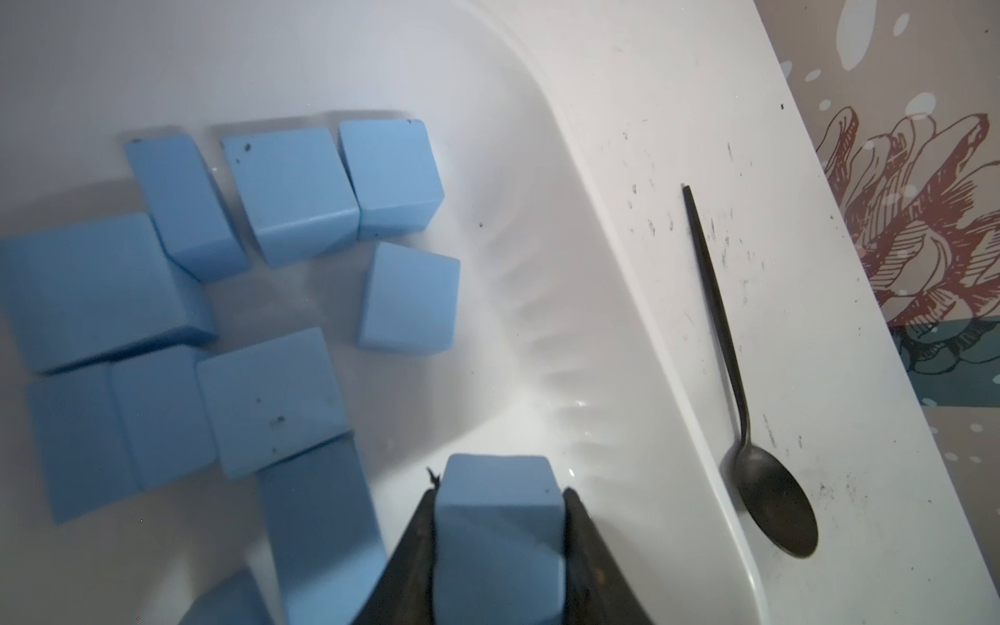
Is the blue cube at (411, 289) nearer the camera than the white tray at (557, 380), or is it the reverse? The blue cube.
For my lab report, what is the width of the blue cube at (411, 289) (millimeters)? 30 millimeters.
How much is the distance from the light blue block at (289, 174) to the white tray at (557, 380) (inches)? 4.8 inches.
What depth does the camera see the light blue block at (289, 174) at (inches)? 4.2 inches.
